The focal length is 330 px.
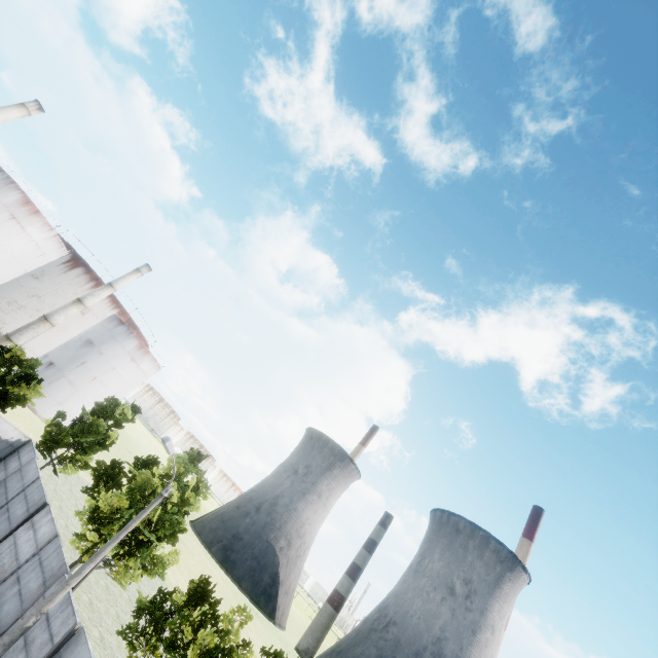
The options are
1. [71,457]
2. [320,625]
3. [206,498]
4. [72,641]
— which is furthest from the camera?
[320,625]

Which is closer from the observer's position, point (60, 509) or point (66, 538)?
point (66, 538)

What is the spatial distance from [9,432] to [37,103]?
44504 millimetres

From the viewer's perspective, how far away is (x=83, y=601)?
2267cm

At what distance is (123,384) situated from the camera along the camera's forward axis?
56188mm

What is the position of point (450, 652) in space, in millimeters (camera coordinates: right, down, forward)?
(23075, 61242, 62312)

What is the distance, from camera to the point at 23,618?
13945 millimetres

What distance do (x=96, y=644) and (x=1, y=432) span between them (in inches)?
602

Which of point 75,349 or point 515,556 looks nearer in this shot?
point 75,349

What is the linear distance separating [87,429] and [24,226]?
34206mm

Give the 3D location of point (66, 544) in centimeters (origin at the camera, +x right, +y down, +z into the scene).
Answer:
(-2136, 1751, 2675)

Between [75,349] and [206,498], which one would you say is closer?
[206,498]

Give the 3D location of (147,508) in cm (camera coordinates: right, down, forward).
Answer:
(-836, 827, 1516)

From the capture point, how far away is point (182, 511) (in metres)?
19.3

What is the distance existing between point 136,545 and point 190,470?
14.4 ft

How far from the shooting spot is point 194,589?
16.5m

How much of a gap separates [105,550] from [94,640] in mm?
12812

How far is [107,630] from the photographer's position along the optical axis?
22391 millimetres

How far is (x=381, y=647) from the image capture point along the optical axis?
2517 inches

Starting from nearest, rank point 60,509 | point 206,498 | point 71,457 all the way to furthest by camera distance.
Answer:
point 206,498 < point 71,457 < point 60,509

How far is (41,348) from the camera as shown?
75.6 meters

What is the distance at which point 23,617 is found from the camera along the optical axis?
14.0 meters

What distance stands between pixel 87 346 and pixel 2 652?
50.2 metres
